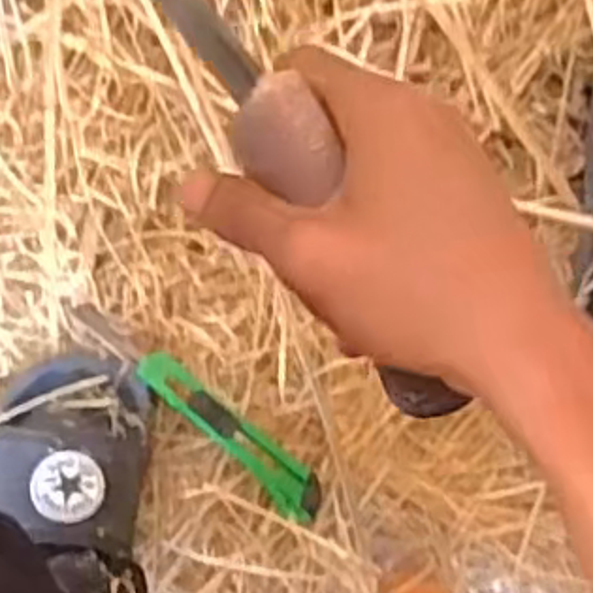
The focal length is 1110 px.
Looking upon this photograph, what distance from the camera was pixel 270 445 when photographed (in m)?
0.695

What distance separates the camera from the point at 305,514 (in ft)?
2.264

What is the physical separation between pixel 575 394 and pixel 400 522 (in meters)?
0.445

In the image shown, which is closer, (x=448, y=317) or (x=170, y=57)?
(x=448, y=317)

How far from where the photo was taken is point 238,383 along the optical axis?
72.0 centimetres

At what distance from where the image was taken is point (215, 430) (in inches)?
27.28

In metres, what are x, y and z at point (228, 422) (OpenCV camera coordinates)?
(-0.042, 0.079, 0.692)

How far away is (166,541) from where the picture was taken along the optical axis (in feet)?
2.329

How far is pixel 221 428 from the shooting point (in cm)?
69.1

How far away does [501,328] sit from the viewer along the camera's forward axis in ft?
1.001

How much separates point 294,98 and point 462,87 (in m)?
0.416

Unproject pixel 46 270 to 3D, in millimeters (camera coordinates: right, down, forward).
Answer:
(-156, -16, 692)

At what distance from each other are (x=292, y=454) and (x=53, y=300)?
180mm

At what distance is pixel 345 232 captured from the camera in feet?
1.047

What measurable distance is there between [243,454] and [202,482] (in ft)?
0.123

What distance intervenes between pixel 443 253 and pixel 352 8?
1.461ft

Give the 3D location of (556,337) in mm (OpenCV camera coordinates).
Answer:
(70, 11, 304)

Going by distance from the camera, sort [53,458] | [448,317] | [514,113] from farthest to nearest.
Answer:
[514,113]
[53,458]
[448,317]

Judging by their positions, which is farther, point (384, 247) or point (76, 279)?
point (76, 279)

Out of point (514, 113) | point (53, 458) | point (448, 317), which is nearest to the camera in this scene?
point (448, 317)

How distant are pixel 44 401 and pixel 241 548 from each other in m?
0.156

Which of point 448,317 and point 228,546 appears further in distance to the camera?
point 228,546

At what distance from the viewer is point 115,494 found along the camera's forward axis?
0.676 meters
